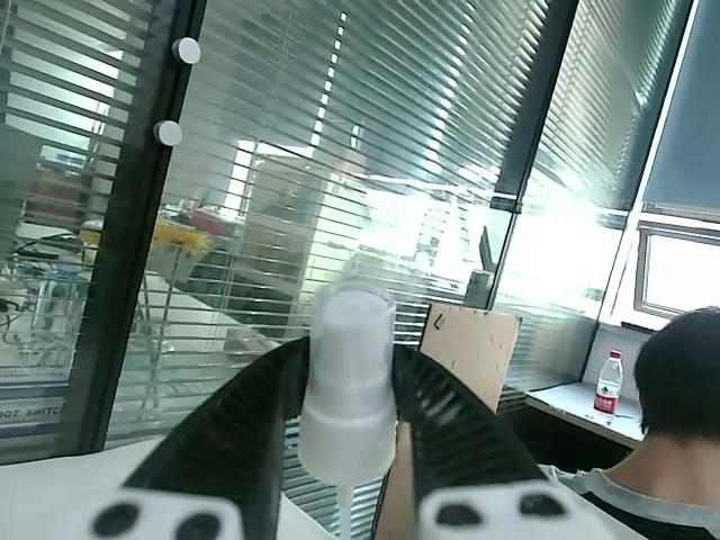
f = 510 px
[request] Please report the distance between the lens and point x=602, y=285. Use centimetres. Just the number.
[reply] 157.0
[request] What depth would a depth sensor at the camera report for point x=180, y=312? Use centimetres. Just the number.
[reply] 72.3
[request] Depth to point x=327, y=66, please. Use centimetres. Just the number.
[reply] 77.7
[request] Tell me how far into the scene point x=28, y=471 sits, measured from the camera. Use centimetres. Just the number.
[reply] 58.9
